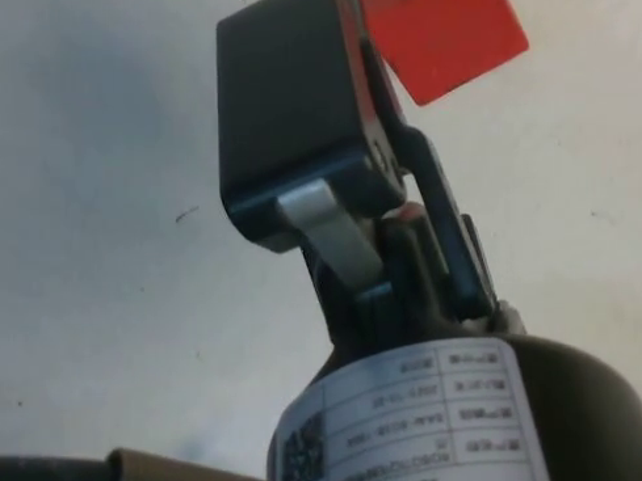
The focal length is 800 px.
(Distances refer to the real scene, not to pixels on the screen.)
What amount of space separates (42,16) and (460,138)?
0.20m

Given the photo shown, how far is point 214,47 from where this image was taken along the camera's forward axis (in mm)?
357

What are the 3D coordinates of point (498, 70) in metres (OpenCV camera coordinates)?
(0.083, -0.080, 0.378)

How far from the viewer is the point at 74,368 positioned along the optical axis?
1.705ft

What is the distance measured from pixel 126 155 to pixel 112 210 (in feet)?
0.13

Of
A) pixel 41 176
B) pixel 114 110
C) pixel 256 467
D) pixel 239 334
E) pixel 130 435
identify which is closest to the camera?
pixel 114 110

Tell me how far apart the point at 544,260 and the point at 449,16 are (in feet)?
0.72

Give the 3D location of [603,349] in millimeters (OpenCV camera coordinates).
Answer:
(188, 73, 544)

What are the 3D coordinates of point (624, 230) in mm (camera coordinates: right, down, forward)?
(172, -6, 462)

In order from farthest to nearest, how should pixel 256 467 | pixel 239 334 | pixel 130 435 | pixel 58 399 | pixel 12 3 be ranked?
pixel 256 467 → pixel 130 435 → pixel 58 399 → pixel 239 334 → pixel 12 3

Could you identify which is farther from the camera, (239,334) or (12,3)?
(239,334)

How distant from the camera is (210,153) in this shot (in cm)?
40.0

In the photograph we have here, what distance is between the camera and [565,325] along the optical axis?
52.3cm

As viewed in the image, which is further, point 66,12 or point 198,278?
point 198,278

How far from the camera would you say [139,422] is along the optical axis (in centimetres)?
56.9

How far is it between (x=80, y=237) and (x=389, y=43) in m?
0.22

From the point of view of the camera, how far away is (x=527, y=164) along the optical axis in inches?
16.62

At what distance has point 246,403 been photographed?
22.10 inches

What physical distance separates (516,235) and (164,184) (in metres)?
0.20

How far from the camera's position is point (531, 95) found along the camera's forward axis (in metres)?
0.39

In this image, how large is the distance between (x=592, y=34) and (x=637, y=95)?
0.153 ft

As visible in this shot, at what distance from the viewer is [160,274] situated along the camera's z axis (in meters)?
0.46

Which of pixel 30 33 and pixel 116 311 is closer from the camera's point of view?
pixel 30 33
